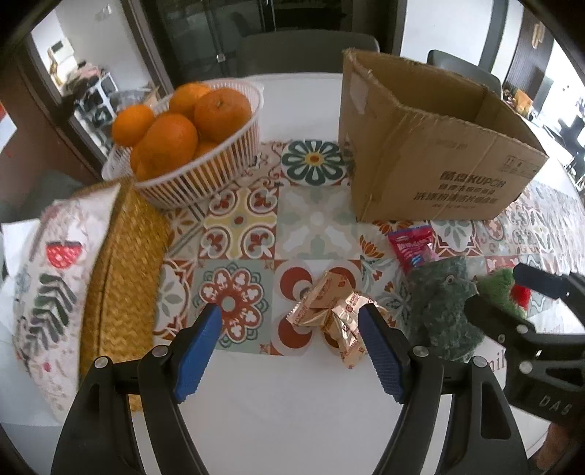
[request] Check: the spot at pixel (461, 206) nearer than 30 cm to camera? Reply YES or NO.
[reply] YES.
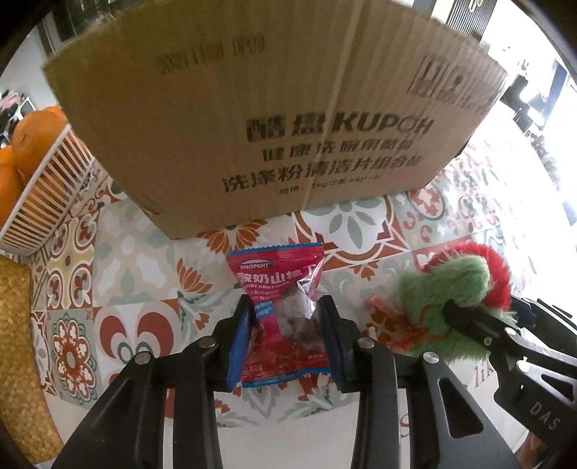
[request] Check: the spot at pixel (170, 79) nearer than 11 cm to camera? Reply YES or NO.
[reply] YES.
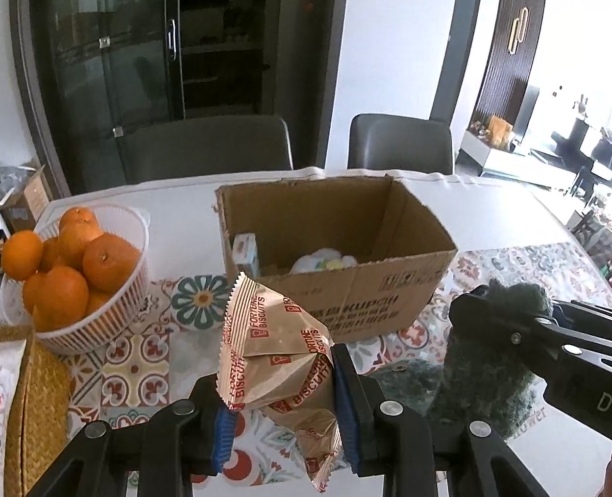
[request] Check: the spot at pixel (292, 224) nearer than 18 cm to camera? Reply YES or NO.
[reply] NO.
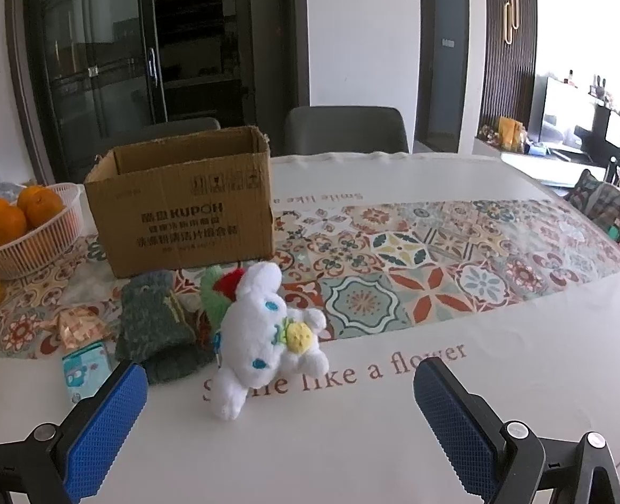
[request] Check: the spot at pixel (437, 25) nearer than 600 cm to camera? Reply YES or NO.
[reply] YES.
